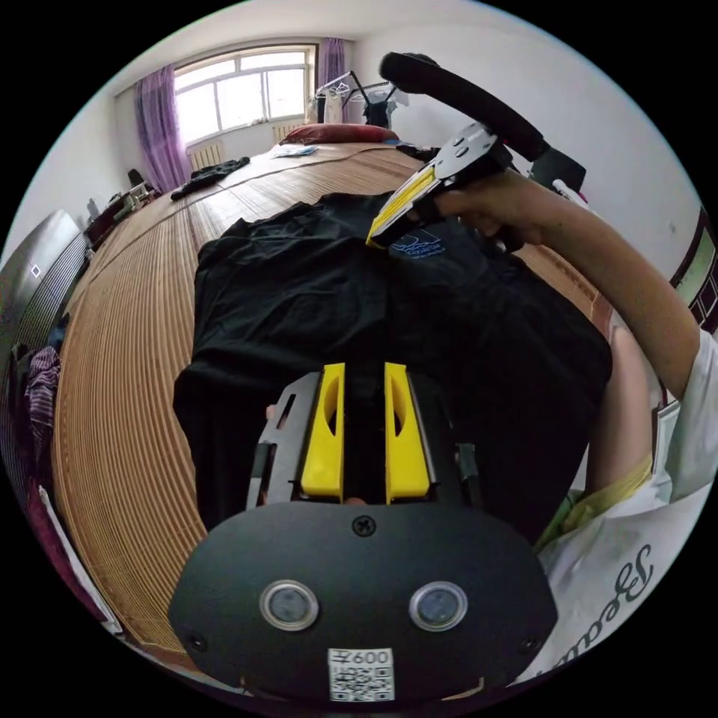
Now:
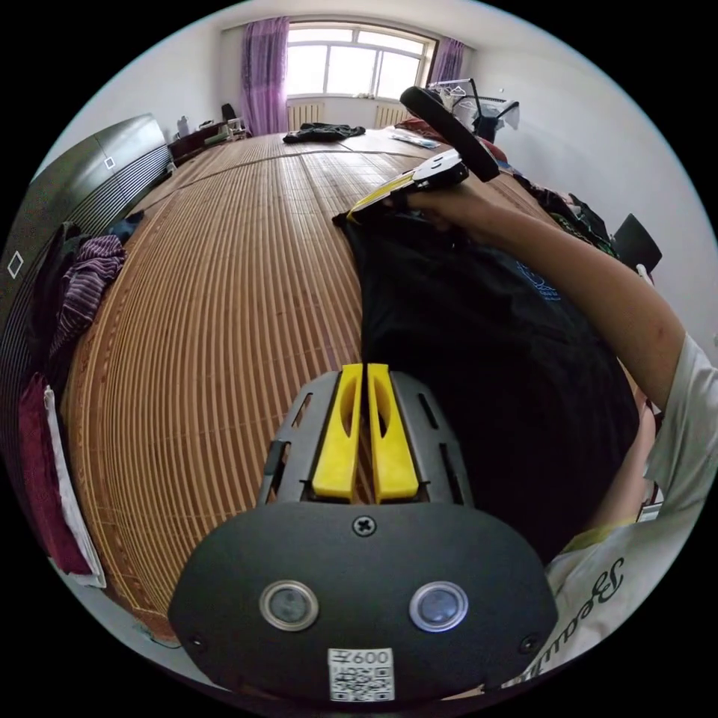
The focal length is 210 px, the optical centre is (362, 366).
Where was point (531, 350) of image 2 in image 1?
[379, 327]
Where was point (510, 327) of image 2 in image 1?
[343, 312]
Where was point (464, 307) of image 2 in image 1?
[277, 316]
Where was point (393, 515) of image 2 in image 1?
on the gripper
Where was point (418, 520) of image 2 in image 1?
on the gripper
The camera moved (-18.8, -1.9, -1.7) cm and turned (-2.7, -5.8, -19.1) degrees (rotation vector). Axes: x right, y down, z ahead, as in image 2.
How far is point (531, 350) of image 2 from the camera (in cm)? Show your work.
Match in image 1: (379, 327)
Lens distortion: too large to triangulate
Depth ≈ 24.9 cm
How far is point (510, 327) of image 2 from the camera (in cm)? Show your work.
Match in image 1: (343, 312)
Lens distortion: too large to triangulate
Depth ≈ 25.8 cm
